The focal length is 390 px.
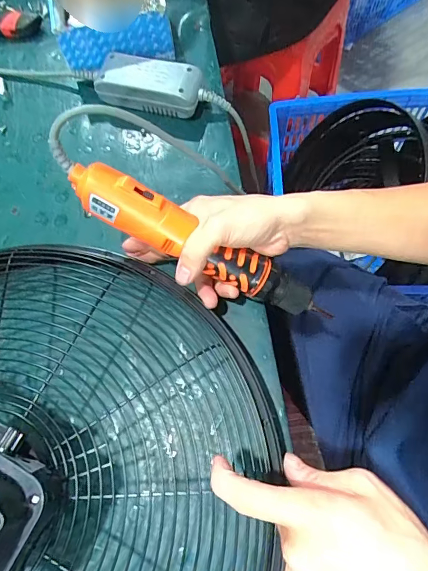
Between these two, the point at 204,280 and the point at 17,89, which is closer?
the point at 204,280

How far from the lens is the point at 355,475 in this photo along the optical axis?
25.4 centimetres

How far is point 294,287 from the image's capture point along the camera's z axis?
37.0 cm

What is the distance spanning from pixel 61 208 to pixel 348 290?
378 millimetres

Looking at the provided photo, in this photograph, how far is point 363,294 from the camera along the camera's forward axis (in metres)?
0.532

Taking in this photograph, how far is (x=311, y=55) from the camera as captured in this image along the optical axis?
0.941 meters

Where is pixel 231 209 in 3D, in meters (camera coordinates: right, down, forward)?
(0.015, -0.064, 0.326)

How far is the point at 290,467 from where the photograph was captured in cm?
28.1

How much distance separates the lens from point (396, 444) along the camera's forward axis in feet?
1.260

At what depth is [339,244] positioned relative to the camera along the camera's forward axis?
0.367 metres

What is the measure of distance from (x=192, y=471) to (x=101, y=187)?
0.838 feet

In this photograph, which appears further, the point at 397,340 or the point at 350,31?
the point at 350,31

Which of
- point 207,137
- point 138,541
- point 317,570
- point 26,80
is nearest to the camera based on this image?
point 317,570

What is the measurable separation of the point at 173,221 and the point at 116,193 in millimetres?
51

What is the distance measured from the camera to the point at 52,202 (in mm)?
443

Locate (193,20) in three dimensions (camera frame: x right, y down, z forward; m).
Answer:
(-0.027, -0.346, 0.509)

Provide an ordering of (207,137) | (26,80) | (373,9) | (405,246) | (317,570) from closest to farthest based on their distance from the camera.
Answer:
(317,570), (405,246), (207,137), (26,80), (373,9)

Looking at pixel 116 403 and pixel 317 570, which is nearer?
pixel 317 570

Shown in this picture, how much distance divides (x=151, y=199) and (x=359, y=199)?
186 mm

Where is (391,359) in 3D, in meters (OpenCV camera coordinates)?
(0.218, 0.090, 0.478)

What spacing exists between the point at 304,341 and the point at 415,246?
0.703ft

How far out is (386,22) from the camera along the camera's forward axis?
1.403 m

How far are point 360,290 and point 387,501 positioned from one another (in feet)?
1.103
